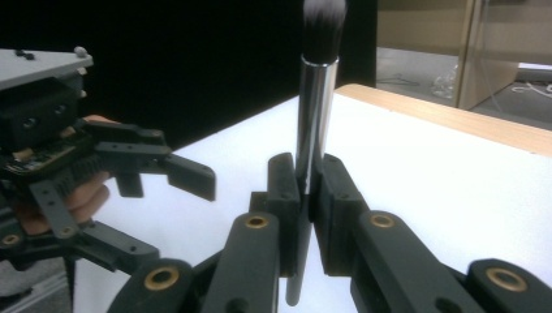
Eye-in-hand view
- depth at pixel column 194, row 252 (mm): 302
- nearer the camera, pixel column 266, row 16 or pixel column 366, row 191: pixel column 366, row 191
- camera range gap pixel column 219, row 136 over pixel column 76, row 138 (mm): 324
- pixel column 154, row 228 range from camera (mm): 344
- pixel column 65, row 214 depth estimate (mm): 151
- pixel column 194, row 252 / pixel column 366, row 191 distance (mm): 204
